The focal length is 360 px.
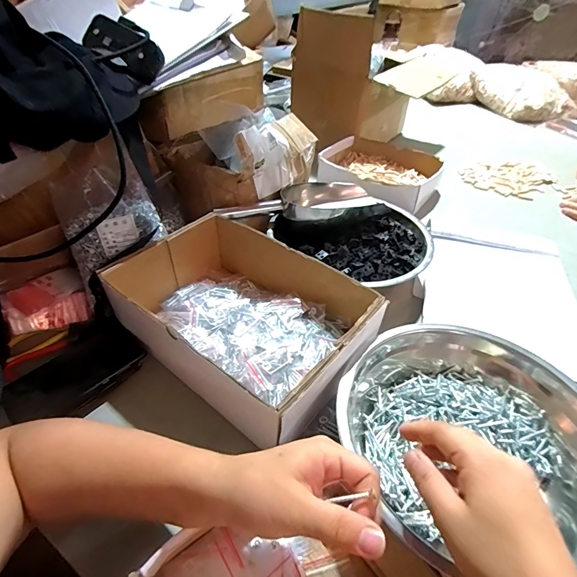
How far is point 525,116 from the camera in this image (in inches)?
45.65

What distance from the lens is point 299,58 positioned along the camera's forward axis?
0.85 metres

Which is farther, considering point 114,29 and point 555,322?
point 555,322

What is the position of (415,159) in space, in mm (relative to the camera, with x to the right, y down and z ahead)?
(286, -291, 832)

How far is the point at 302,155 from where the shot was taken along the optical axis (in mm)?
608

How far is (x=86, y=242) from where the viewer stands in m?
0.44

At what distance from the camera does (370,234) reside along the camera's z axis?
0.56 metres

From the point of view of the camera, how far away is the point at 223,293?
0.52m

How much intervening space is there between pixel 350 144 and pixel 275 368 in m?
0.64

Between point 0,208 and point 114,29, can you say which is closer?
point 0,208

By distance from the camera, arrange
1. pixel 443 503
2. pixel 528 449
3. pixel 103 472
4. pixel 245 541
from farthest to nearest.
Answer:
pixel 528 449 → pixel 245 541 → pixel 103 472 → pixel 443 503

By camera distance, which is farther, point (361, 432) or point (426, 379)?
point (426, 379)

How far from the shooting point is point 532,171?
0.89m

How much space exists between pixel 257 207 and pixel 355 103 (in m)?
0.43

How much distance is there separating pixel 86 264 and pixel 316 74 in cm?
69.1

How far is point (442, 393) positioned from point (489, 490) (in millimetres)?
198

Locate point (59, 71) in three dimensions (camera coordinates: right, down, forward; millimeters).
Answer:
(-230, -217, 354)

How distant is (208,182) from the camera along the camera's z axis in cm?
55.3

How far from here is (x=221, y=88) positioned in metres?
0.66

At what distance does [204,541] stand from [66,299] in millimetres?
345

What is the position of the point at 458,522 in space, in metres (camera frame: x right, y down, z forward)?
(0.104, 0.144, 0.223)

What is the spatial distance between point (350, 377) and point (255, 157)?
334mm

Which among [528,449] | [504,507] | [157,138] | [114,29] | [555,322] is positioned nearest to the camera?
[504,507]
